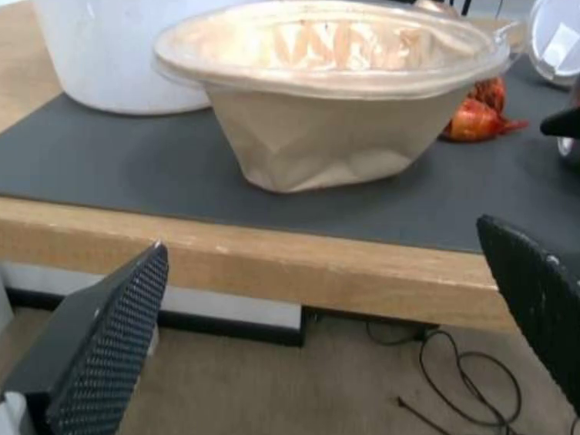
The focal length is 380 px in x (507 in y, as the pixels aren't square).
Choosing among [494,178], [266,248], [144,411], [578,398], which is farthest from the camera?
[144,411]

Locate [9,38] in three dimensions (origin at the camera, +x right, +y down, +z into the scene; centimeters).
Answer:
(-34.7, -16.6, 45.5)

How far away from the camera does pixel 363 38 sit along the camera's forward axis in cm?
27.7

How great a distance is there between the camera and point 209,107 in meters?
0.32

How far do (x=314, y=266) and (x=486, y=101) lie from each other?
23.4 cm

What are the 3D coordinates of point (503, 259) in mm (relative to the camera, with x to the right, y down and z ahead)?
(60, 9, 105)

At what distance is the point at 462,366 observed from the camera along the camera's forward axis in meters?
1.15

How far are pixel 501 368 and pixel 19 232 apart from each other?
128.4cm

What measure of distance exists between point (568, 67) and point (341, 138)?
1.115 ft

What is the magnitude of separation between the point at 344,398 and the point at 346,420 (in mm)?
52

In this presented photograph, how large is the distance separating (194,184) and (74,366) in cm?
16.4

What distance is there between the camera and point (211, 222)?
20.5cm

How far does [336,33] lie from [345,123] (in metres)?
0.10

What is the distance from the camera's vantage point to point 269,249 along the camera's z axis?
0.630ft

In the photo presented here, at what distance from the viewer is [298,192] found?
0.23 m

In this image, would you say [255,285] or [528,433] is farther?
[528,433]

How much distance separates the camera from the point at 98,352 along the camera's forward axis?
0.260ft

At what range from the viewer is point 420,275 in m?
0.18

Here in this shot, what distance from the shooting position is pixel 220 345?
1.15 metres

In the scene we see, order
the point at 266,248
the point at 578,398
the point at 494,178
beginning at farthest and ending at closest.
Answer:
the point at 494,178, the point at 266,248, the point at 578,398

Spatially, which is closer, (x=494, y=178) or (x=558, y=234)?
(x=558, y=234)

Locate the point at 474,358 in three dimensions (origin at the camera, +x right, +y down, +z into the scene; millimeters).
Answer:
(569, 327, 1167)

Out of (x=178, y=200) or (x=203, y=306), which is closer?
(x=178, y=200)
